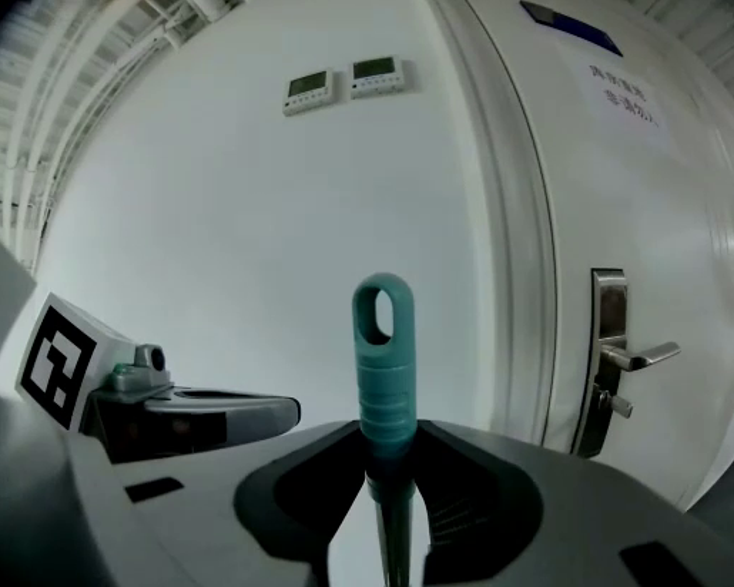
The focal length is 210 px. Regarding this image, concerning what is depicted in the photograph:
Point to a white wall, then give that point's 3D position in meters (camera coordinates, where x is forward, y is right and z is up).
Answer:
(225, 224), at (0.336, -0.243, 0.119)

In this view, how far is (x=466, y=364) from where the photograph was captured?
26.7 centimetres

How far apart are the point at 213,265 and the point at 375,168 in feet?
1.023

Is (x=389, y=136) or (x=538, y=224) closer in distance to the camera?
(x=538, y=224)

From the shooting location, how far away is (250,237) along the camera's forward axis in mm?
330

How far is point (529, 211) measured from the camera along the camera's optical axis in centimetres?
22.9

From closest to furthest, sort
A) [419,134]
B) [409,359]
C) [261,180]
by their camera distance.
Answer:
[409,359]
[419,134]
[261,180]

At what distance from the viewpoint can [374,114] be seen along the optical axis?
0.284 meters

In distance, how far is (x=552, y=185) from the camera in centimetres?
22.6

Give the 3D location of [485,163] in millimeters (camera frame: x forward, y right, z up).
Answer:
(225, 144, 168)

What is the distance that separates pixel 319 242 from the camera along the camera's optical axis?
30.6cm

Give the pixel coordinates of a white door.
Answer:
(654, 198)

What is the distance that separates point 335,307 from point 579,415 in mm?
432

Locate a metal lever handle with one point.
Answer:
[624, 358]

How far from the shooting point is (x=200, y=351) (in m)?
0.353

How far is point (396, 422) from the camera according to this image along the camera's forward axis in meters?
0.086

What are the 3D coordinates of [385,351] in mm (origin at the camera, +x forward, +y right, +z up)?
(86, 7, -24)

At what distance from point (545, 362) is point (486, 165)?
0.923ft

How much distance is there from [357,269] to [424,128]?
23.2 centimetres
